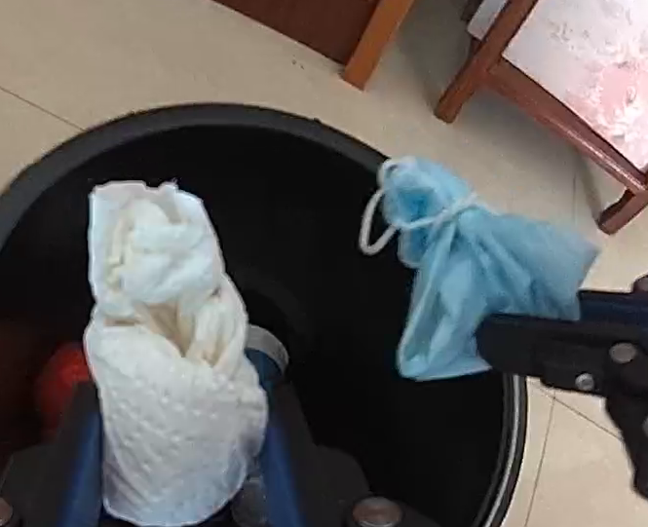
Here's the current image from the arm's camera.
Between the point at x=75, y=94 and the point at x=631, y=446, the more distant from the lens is the point at x=75, y=94.
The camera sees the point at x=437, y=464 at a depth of 28.8 cm.
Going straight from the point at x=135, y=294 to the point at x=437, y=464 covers 22.5 cm.
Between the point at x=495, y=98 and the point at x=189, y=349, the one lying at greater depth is the point at x=495, y=98.
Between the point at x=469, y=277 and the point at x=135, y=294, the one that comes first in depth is the point at x=135, y=294.
